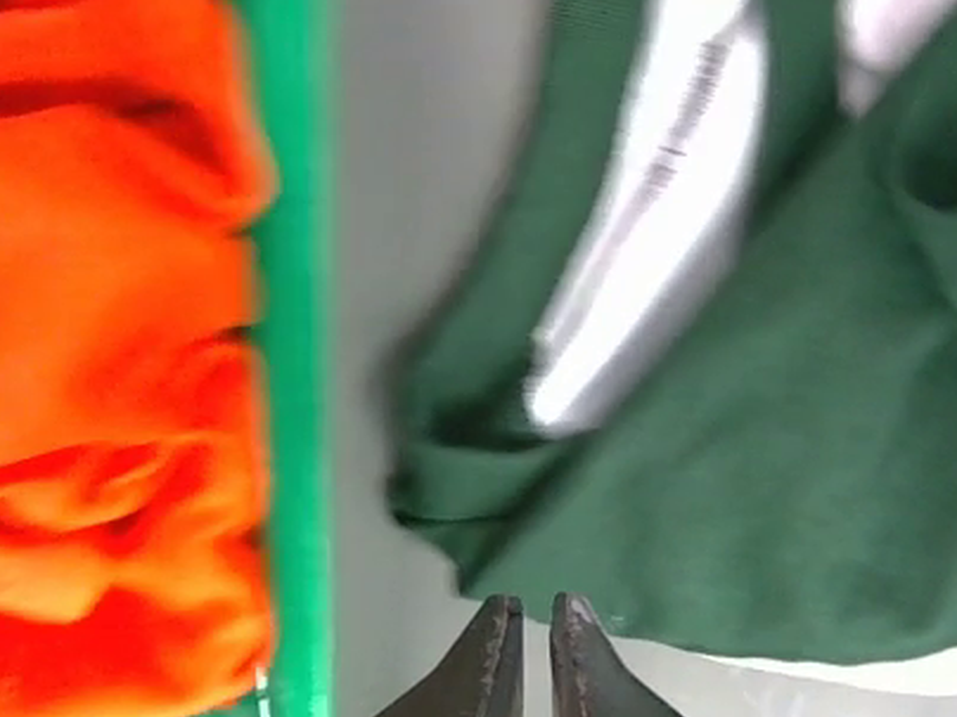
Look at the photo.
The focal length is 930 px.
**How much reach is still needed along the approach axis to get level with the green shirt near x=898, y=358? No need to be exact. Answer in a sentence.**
In the pointing direction, the distance still to close between the jaws and the green shirt near x=898, y=358 is 8 centimeters.

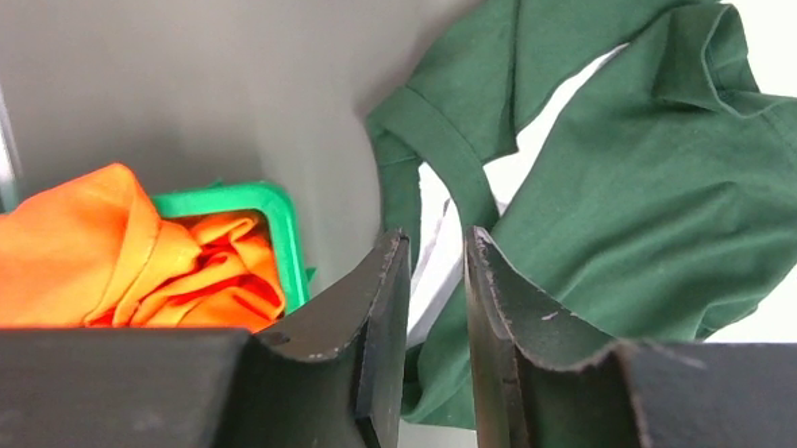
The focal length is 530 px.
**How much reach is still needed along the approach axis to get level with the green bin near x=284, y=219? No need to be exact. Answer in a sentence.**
In the pointing direction, the distance still to close between the jaws and the green bin near x=284, y=219 is 7 centimeters.

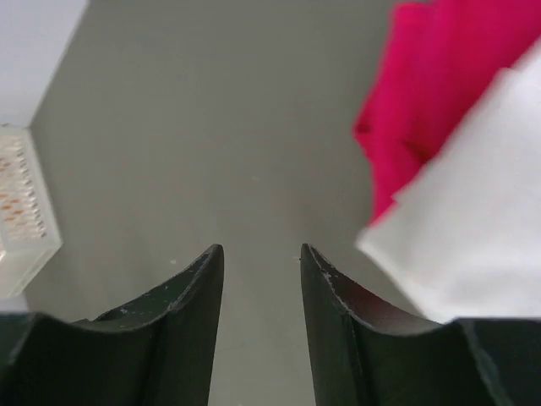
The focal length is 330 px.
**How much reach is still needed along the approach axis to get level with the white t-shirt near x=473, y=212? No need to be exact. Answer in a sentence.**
In the pointing direction, the distance still to close between the jaws and the white t-shirt near x=473, y=212 is 2 centimeters.

